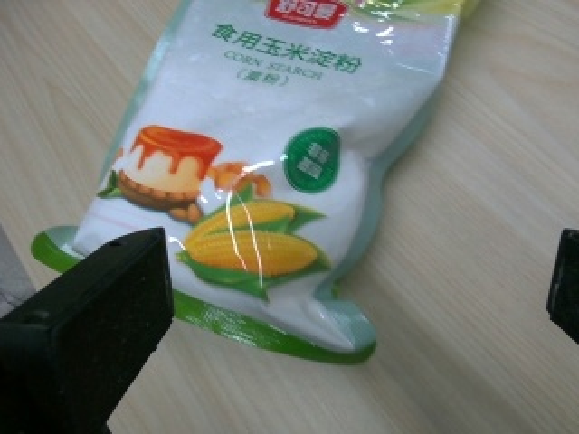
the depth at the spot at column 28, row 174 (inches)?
9.5

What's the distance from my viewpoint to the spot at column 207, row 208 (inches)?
5.4

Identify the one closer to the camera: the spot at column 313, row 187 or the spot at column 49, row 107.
spot at column 313, row 187

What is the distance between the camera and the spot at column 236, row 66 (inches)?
6.7

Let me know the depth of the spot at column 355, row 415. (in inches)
6.1

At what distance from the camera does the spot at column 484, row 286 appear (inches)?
6.1

